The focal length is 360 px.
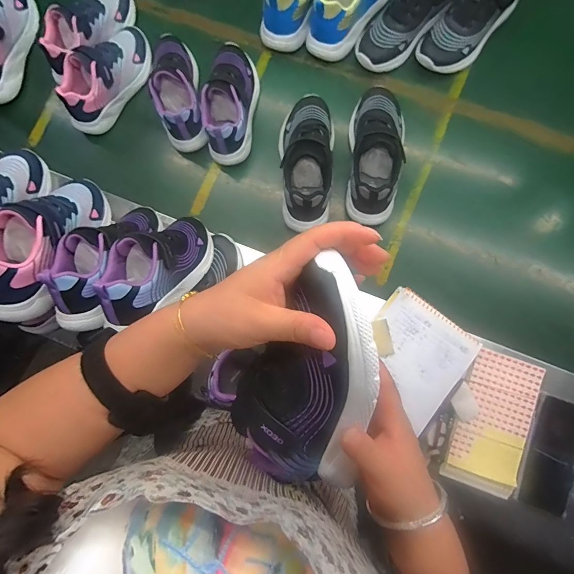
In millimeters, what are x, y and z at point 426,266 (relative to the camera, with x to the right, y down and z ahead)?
(257, -38, 656)

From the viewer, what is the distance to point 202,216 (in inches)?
24.93

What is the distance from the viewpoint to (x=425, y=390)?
21.26 inches

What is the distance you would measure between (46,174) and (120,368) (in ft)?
1.43

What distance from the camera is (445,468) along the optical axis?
1.723 ft

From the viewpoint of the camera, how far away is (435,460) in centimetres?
52.8

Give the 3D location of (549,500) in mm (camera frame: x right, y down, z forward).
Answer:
(388, 315, 524)

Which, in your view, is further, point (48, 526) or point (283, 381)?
point (283, 381)

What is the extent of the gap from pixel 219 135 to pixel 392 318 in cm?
40.1

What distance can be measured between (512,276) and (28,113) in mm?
974

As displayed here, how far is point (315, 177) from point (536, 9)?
0.73 metres

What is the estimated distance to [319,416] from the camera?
9.66 inches

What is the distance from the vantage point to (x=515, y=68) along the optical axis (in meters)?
0.89

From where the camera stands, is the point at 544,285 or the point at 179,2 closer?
the point at 544,285

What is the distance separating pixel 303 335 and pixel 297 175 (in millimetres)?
403

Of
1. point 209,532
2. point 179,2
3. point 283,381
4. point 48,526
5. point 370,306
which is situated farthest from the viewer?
point 179,2

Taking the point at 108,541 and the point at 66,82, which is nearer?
the point at 108,541

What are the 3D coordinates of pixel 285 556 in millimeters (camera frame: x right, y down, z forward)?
(-1, 151, 199)

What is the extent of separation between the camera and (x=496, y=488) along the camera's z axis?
0.51 metres

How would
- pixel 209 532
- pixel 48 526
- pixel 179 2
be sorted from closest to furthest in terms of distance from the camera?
pixel 48 526
pixel 209 532
pixel 179 2

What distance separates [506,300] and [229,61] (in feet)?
2.09

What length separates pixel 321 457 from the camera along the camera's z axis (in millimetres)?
267

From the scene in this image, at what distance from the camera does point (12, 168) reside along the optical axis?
0.51 meters
